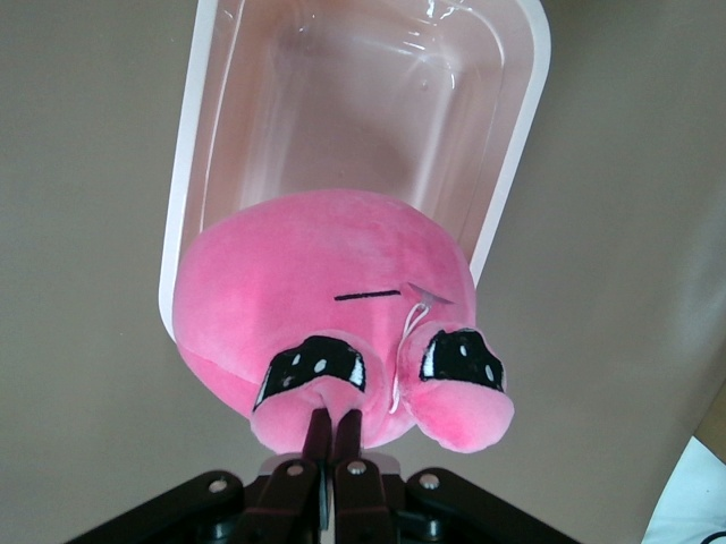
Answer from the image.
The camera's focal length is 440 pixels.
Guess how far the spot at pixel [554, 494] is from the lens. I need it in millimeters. 596 mm
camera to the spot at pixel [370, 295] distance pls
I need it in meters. 0.211 m
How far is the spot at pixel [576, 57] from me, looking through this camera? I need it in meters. 0.432 m
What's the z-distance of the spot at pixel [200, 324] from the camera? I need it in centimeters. 22.2 cm
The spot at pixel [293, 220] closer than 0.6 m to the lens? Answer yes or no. yes
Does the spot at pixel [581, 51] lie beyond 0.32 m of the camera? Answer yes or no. yes
